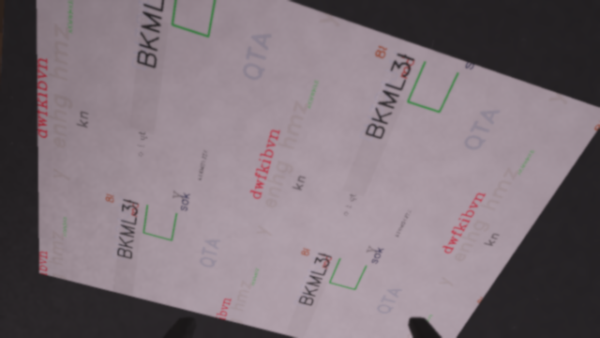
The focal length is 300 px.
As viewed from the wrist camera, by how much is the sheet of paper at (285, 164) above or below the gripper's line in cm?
up: 1.7 cm
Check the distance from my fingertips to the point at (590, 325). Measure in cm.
about 24.6 cm
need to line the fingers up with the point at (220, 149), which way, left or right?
left
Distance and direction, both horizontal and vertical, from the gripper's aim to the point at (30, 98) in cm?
left: 14.9 cm, up: 5.4 cm
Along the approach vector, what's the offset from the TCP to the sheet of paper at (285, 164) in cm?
about 9.6 cm
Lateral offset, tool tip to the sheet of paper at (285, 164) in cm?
left: 0.9 cm
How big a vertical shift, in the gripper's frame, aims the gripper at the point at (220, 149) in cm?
up: 2.5 cm
